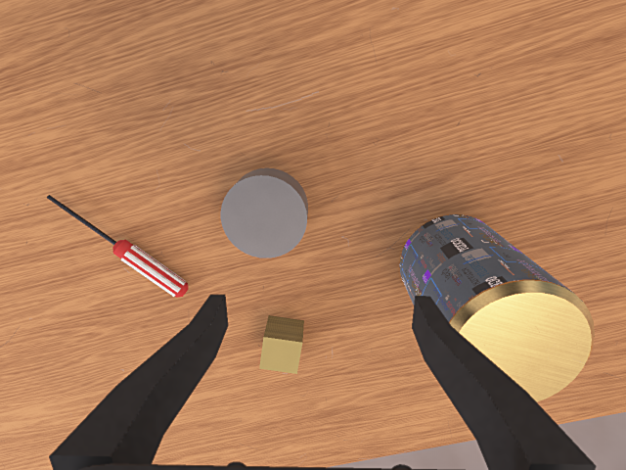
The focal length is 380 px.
Estimate depth: the screwdriver located at (138, 259). Measure in centimeters.
about 27.6 cm
Estimate depth: the cylinder located at (265, 213). Measure in centimeters.
about 24.9 cm
Estimate depth: the can located at (500, 302). Measure in centimeters.
about 17.3 cm
Estimate depth: the block located at (282, 345). Measure in centimeters.
about 28.0 cm
Estimate depth: pixel (535, 71). Measure in centimeters.
about 24.0 cm
Estimate depth: pixel (375, 78). Measure in centimeters.
about 24.3 cm
Is pixel (305, 212) further back in the scene than pixel (479, 460)? Reply YES or NO.
NO
How far would I have to move to get from the cylinder located at (265, 213) to the screwdriver located at (138, 259) in a straight line (centimeters)?
about 10.5 cm
